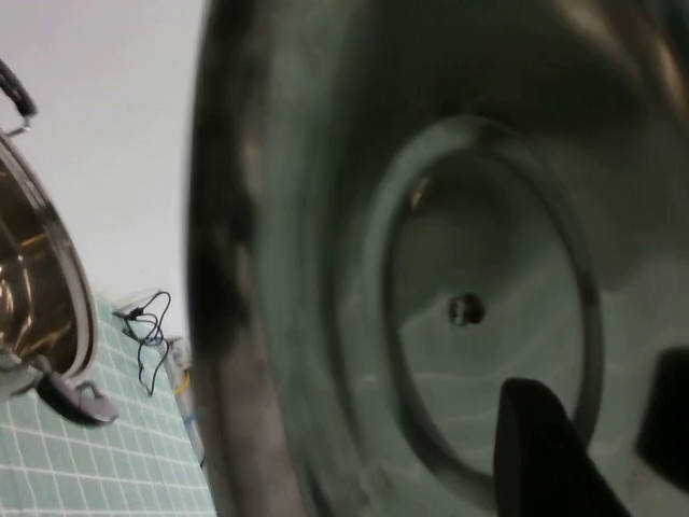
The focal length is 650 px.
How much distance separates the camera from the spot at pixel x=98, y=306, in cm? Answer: 96.1cm
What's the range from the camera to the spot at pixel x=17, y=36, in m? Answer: 0.562m
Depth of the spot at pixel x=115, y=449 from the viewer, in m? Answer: 0.789m
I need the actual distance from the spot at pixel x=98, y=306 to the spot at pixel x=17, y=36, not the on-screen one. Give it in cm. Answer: 48.1cm
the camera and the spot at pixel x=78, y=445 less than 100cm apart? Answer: yes
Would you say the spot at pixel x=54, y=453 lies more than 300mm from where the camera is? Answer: yes
